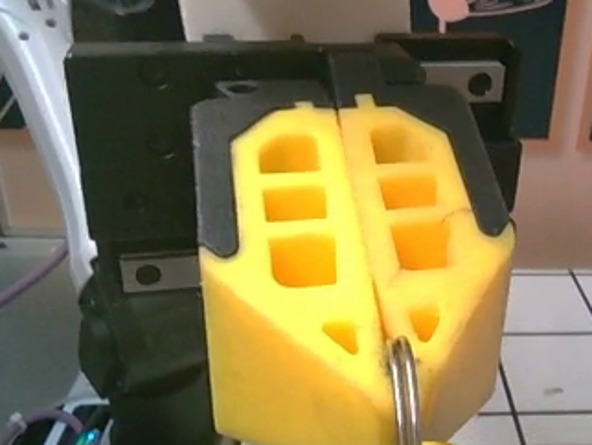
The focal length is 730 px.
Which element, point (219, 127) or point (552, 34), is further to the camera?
point (552, 34)

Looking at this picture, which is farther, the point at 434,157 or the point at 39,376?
the point at 39,376

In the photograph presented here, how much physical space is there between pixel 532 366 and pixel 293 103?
0.49 m

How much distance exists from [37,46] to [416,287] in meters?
0.40

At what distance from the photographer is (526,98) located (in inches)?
27.73

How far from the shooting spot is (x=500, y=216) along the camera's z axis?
11.7 centimetres

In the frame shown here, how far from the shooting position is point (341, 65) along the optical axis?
5.75 inches

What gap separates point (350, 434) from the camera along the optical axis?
0.325 feet

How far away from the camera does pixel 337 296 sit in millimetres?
105

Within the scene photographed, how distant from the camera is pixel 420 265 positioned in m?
0.12

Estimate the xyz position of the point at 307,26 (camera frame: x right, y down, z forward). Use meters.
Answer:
(0.003, -0.045, 0.167)

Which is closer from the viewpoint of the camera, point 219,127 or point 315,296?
point 315,296

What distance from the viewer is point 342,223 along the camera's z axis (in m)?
0.12

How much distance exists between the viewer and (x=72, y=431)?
1.760 feet

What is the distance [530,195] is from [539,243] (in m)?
0.06

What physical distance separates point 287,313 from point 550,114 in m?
0.67

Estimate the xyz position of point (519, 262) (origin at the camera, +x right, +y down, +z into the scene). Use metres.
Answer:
(0.246, 0.044, 0.777)
